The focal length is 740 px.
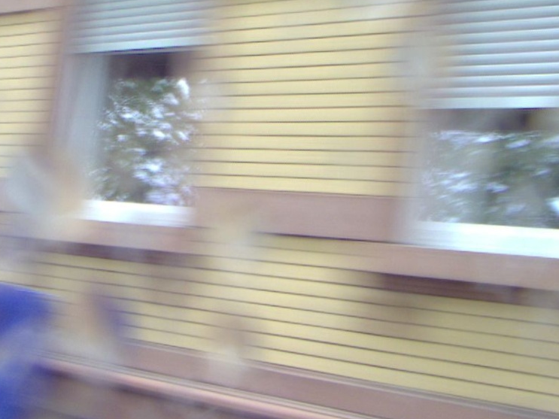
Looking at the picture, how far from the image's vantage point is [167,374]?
4307 millimetres

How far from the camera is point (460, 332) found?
3.79 metres

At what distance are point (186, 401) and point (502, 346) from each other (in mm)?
1696

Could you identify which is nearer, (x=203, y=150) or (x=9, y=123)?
(x=203, y=150)

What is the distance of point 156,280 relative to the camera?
4.49 meters

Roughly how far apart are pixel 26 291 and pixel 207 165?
1546 mm

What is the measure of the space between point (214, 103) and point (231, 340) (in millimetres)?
1367

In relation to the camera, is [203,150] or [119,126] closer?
[203,150]

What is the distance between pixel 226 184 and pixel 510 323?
5.59 ft

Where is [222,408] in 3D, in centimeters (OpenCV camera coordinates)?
(-32, 106, 405)

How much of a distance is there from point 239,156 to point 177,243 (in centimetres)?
61

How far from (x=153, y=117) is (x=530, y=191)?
478 cm

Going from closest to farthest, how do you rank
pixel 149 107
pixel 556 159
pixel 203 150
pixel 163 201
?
pixel 203 150
pixel 163 201
pixel 149 107
pixel 556 159

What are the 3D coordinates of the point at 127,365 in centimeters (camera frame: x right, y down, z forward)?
(-93, 91, 442)

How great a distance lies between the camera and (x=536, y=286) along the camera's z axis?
358 cm

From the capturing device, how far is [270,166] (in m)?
4.35

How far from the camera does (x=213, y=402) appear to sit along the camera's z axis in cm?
408

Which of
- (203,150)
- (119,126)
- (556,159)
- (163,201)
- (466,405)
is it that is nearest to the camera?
(466,405)

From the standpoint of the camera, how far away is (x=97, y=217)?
196 inches

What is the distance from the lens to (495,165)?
8.89m

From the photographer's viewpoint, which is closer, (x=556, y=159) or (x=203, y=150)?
(x=203, y=150)

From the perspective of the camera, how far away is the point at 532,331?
367 cm

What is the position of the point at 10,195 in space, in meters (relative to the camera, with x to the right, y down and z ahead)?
(-1.87, -0.10, 4.99)
